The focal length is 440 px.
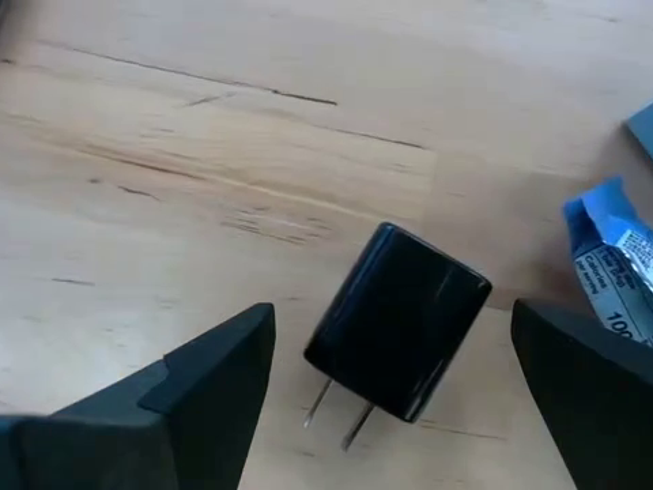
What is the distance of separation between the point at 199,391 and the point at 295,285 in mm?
69

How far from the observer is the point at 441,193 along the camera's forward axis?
0.13 m

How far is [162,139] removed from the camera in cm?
14.2

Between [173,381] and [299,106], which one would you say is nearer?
[173,381]

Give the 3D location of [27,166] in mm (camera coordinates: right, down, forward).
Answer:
(-93, -25, 144)

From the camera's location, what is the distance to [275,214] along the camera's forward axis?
0.448 feet

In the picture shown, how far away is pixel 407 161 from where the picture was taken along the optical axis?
13.5cm

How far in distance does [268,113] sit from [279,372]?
0.08 m

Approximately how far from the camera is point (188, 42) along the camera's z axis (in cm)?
14.4

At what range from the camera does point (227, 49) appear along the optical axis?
5.62 inches

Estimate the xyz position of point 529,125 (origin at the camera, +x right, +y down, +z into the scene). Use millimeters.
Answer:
(64, -37, 133)

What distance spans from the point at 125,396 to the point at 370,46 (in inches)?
4.80

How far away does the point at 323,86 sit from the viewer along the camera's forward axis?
0.457 ft

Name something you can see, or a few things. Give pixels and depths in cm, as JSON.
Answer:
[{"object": "blue packet", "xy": [649, 294], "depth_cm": 10.2}, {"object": "black plug-in charger", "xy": [397, 323], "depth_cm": 10.4}]

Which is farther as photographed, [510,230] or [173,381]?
[510,230]

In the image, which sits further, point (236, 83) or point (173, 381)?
point (236, 83)

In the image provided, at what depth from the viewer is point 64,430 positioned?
4.2 centimetres

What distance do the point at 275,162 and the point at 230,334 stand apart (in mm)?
69
